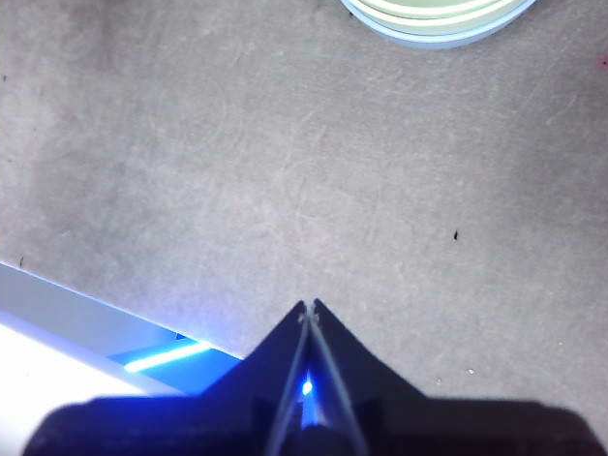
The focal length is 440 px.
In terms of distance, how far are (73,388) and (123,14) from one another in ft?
0.995

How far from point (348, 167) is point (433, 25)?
0.327ft

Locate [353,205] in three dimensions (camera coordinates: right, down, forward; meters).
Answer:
(0.034, -0.015, 0.300)

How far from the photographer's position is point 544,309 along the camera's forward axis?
0.881ft

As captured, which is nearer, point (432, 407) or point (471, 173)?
point (432, 407)

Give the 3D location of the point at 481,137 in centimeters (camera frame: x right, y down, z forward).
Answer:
(11.3, -5.7, 27.8)

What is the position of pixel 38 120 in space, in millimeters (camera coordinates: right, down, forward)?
(-222, -90, 370)

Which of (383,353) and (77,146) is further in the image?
(77,146)

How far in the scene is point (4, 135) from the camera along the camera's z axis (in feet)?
1.246

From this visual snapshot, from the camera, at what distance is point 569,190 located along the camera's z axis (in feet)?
0.868

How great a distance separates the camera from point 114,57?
35.0 cm

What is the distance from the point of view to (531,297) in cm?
27.0

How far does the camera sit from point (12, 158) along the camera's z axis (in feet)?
1.238

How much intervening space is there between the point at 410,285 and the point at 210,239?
15.0 centimetres

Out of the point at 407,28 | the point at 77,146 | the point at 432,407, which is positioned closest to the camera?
the point at 432,407

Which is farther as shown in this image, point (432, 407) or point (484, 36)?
point (484, 36)

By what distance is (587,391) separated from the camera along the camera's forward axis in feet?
0.860

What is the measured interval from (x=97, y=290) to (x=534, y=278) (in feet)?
1.055

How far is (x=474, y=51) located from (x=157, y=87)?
230mm

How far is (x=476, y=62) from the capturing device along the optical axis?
10.97 inches

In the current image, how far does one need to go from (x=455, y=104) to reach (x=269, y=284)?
0.176 m

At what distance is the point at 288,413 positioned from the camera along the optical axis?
0.089 metres

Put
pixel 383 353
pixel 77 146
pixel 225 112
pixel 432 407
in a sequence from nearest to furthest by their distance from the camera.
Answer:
pixel 432 407 → pixel 383 353 → pixel 225 112 → pixel 77 146
